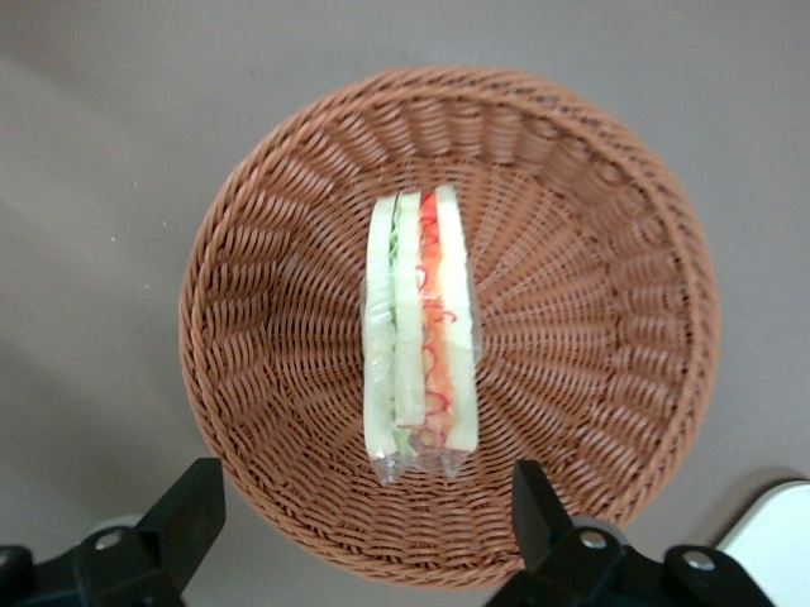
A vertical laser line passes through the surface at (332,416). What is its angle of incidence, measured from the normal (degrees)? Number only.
10
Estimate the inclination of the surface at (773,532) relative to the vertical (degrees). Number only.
89
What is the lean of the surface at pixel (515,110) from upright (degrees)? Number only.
23
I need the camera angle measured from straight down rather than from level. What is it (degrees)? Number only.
9
